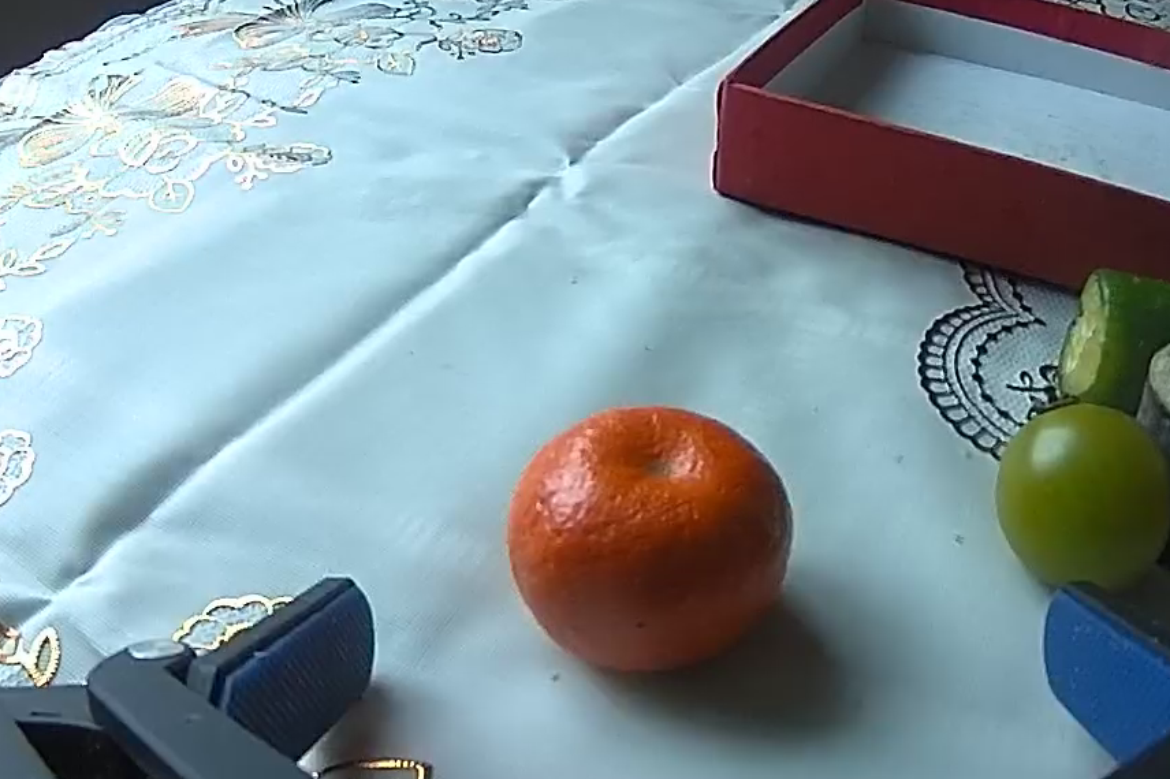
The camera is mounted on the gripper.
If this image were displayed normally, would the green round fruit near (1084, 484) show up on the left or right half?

right

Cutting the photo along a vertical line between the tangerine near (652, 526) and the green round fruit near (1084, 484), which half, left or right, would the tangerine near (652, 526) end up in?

left

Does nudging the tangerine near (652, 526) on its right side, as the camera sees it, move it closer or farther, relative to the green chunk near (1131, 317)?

farther

